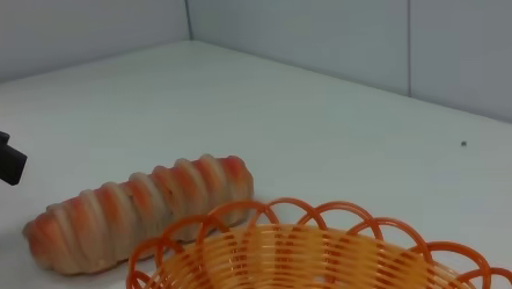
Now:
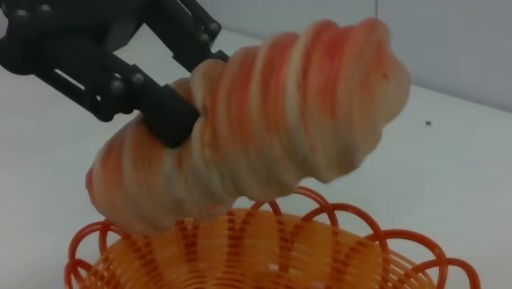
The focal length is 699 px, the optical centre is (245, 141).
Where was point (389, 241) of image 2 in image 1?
[433, 253]
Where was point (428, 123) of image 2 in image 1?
[462, 144]
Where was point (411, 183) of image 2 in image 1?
[448, 199]
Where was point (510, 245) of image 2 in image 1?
out of view
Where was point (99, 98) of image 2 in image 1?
moved
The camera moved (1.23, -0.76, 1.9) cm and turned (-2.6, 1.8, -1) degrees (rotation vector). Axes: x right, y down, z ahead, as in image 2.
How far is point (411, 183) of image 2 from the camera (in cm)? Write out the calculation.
Same point in image 1: (448, 199)
Lens distortion: small
Corrected for the turn = (448, 199) rotated by (2.6, -1.8, 1) degrees = (423, 170)
Shift in y = 170 − 183 = -13 px
Pixels from centre = 170 − 141 = 29 px
Depth = (focal length × move down − pixels from centre × move ahead) ÷ shift = (699 × (-0.76) − 29 × 1.9) ÷ (-13) = (-531.24 − 55.1) ÷ (-13) = -586.34 ÷ (-13) = 45.1 cm
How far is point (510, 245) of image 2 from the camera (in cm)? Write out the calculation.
Same point in image 1: out of view, so can't triangulate
Depth by eye ≈ 37.2 cm
